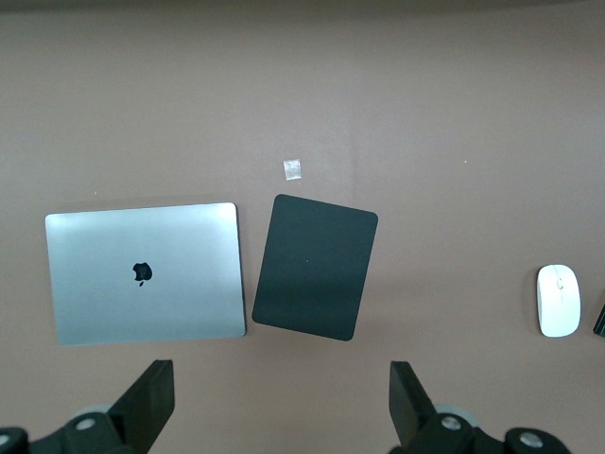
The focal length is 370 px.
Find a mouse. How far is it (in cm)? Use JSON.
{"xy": [560, 300], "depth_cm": 54.5}
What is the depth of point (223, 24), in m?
0.552
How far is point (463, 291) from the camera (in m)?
0.569
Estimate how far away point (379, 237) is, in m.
0.567
